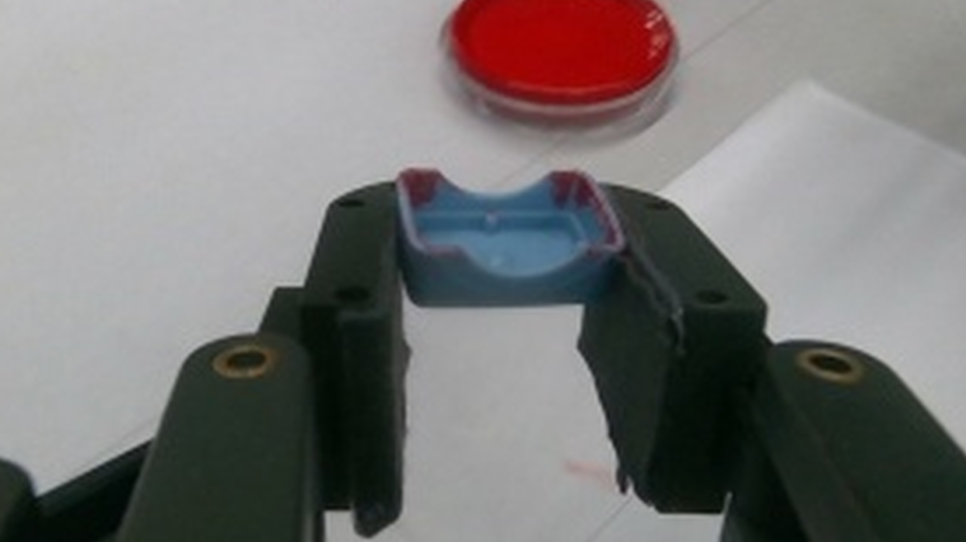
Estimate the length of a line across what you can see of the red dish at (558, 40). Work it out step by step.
True size ~ 7.4 cm
Edge pixels: (449, 45), (673, 45)
Size in pixels = 673 - 449 = 224 px
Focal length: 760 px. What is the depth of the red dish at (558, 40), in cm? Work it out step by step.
Depth = focal length * true size / size in pixels = 760 * 7.4 / 224 = 25.1 cm
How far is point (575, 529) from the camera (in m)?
0.17
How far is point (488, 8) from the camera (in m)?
0.27
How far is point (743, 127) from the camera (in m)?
0.25
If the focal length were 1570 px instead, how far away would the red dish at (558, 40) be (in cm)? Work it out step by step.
Depth = focal length * true size / size in pixels = 1570 * 7.4 / 224 = 51.9 cm
